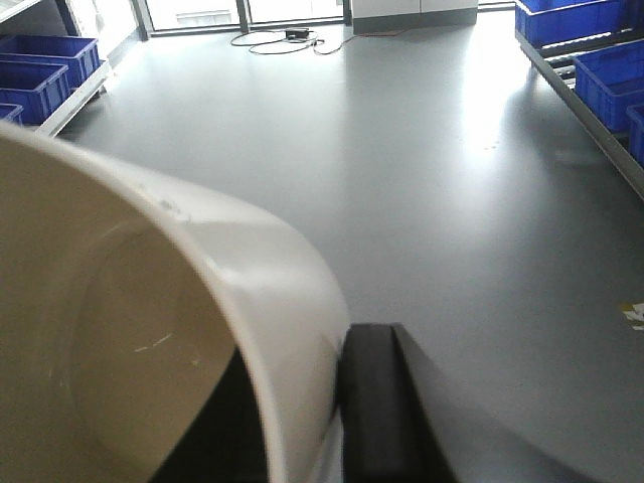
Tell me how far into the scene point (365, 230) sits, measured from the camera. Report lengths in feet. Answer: 6.0 ft.
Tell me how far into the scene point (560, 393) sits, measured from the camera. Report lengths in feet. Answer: 4.0 ft.
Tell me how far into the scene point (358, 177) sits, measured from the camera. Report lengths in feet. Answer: 7.1 ft.
